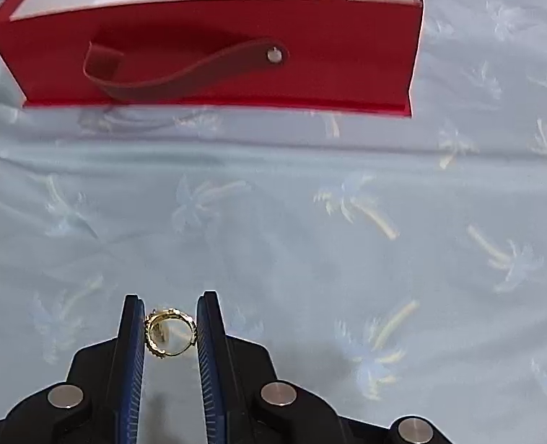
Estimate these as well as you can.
Input: am i right that the point at <55, 214> is further from camera than the point at <437, 338>
Output: yes
Input: Say the depth of the point at <330, 78>. Answer in cm.
Output: 29.5 centimeters
Input: Guess how far the point at <336, 75> is from the lens. Answer in cm.
Output: 29.3 centimeters
Input: What's the range from the camera to the point at <9, 184>? Answer in cm.
Output: 26.8 centimeters
Input: Tell me the distance from the viewpoint to the point at <246, 201>. Answer in cm.
Output: 26.2 centimeters
Input: The point at <8, 216> — depth? Answer in cm.
Output: 25.5 centimeters
